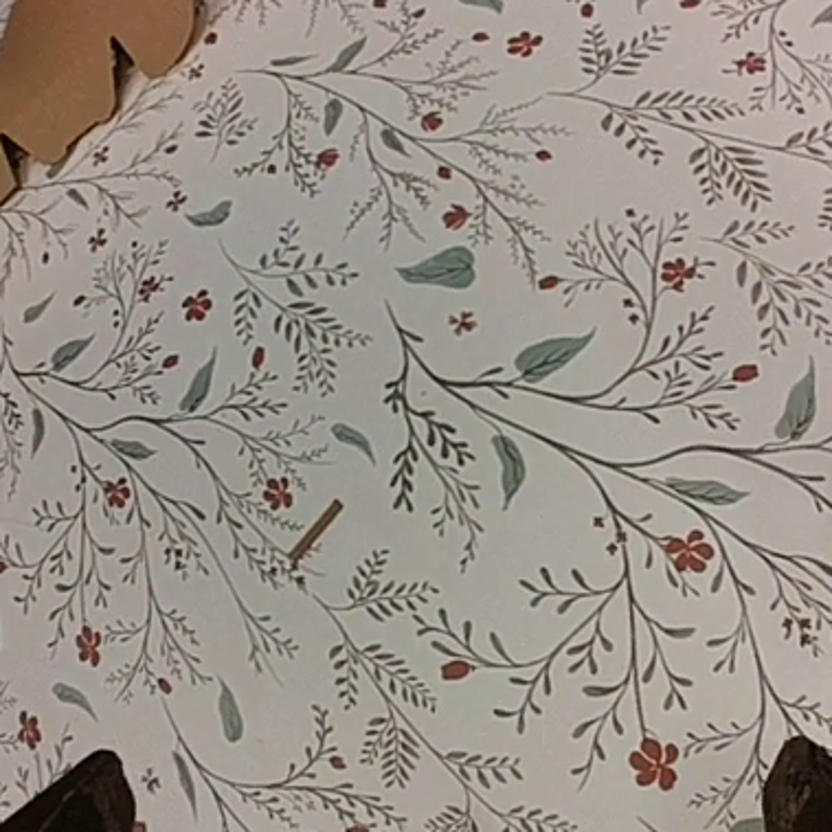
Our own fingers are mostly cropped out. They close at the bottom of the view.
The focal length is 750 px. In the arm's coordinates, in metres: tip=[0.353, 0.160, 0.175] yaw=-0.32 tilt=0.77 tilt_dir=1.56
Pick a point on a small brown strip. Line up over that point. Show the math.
Small brown strip: pixel (301, 549)
Going straight down, the gripper lands at: (586, 694)
Offset right in the picture ≈ -0.111 m
Offset up in the picture ≈ 0.057 m
Picture right, in the arm's axes = (cos(yaw), sin(yaw)) = (cos(-0.32), sin(-0.32)) = (0.949, -0.315)
Picture up, in the arm's axes = (-sin(yaw), cos(yaw)) = (0.315, 0.949)
Move = offset right × picture right + offset up × picture up = -0.111 × (0.949, -0.315) + 0.057 × (0.315, 0.949) = (-0.087, 0.089) m
Target = tip + move = (0.353, 0.160) + (-0.087, 0.089) = (0.266, 0.249) m
Distance to move = √((-0.087)² + 0.089²) = 0.124 m
Lined up before moving (within 0.02 m)? 0.124 ≥ 0.02, so no
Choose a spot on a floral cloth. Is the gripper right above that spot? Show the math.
Floral cloth: pixel (659, 246)
Going straight down, the gripper lands at: (586, 694)
Offset right in the picture ≈ 0.041 m
Offset up in the picture ≈ 0.166 m
Picture right, in the arm's axes = (cos(yaw), sin(yaw)) = (cos(-0.32), sin(-0.32)) = (0.949, -0.315)
Picture up, in the arm's axes = (-sin(yaw), cos(yaw)) = (0.315, 0.949)
Move = offset right × picture right + offset up × picture up = 0.041 × (0.949, -0.315) + 0.166 × (0.315, 0.949) = (0.091, 0.145) m
Target = tip + move = (0.353, 0.160) + (0.091, 0.145) = (0.444, 0.305) m
Distance to move = √(0.091² + 0.145²) = 0.171 m
Lined up (within 0.02 m)? 0.171 ≥ 0.02, so no
